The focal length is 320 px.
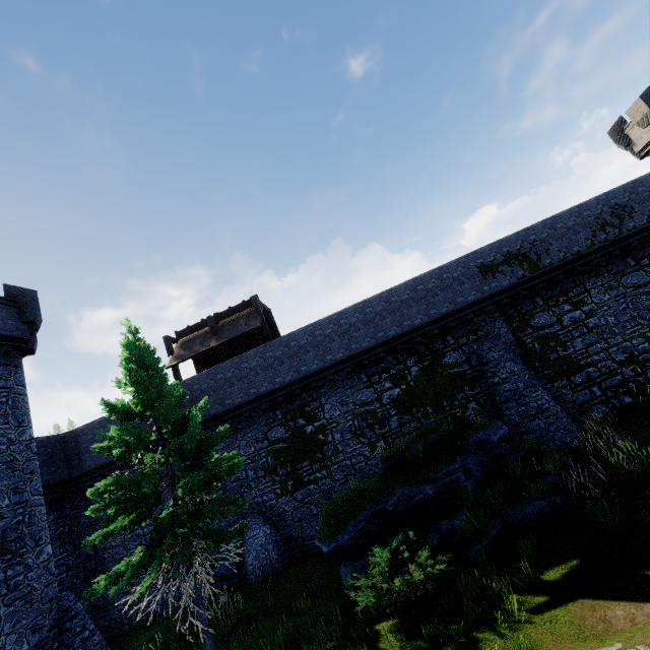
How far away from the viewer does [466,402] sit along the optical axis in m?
16.4

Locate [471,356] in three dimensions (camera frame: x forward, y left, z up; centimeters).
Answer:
(1686, -761, -166)

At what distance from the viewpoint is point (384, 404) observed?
16969mm

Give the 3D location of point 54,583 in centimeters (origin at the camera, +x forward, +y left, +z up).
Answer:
(1310, 1091, -1042)

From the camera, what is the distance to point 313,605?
10648 millimetres

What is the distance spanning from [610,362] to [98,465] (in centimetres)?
2724

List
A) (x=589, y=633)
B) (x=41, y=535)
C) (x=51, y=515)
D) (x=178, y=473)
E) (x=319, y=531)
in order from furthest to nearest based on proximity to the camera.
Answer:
1. (x=51, y=515)
2. (x=41, y=535)
3. (x=319, y=531)
4. (x=178, y=473)
5. (x=589, y=633)

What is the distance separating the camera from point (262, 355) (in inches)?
708

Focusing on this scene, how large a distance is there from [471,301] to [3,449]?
22.1m

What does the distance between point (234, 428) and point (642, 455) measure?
1717cm

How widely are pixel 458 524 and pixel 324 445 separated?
8.30m

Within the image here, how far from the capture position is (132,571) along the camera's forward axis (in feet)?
26.7

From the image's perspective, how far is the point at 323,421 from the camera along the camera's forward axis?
17.2 meters

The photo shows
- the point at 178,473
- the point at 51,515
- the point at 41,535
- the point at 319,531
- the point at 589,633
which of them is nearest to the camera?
the point at 589,633

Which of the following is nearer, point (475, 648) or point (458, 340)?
point (475, 648)

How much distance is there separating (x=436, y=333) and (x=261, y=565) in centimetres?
1394

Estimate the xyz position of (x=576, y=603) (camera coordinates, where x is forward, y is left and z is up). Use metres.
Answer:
(6.61, -5.11, -5.67)

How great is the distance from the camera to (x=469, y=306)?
17.0 m

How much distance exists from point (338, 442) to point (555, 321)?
1273 cm

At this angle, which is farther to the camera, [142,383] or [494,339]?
[494,339]

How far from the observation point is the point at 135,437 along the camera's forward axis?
9.70 meters

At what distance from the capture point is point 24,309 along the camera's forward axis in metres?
16.2

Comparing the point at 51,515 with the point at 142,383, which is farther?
the point at 51,515
